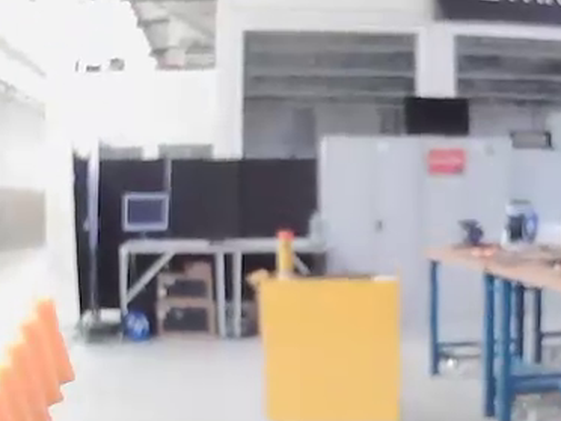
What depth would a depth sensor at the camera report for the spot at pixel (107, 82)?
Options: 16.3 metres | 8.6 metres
8.6 metres
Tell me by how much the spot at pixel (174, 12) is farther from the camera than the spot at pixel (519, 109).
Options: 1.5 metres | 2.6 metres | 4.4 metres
2.6 metres
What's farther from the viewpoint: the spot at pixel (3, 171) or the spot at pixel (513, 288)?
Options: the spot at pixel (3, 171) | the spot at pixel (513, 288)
the spot at pixel (3, 171)
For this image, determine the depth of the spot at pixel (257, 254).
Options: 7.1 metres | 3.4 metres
7.1 metres
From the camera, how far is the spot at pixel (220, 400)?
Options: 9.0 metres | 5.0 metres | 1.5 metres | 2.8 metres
5.0 metres
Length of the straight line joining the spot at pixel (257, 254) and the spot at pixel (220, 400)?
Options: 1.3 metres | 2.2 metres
2.2 metres
